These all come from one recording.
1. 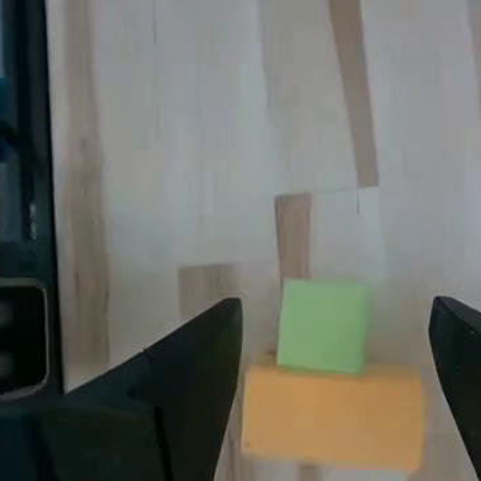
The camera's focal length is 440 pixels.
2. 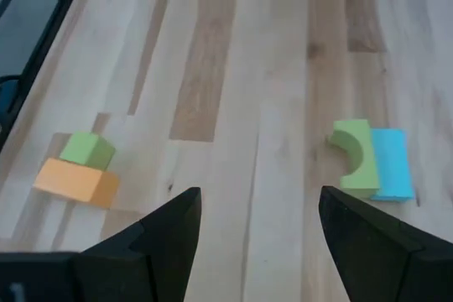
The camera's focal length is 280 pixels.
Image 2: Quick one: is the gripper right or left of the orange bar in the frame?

right

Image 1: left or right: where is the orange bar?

right

